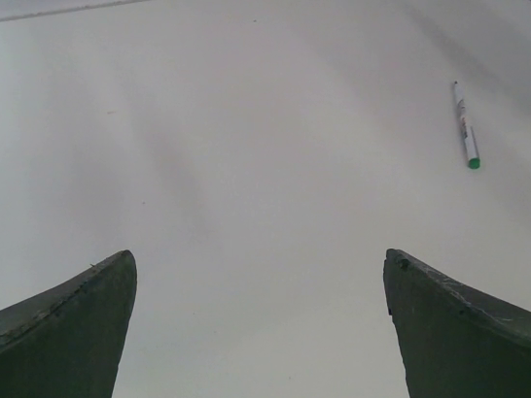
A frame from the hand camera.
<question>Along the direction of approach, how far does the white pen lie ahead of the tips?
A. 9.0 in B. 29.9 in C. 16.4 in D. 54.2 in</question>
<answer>A.</answer>
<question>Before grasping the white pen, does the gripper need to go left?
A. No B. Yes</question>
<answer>A.</answer>
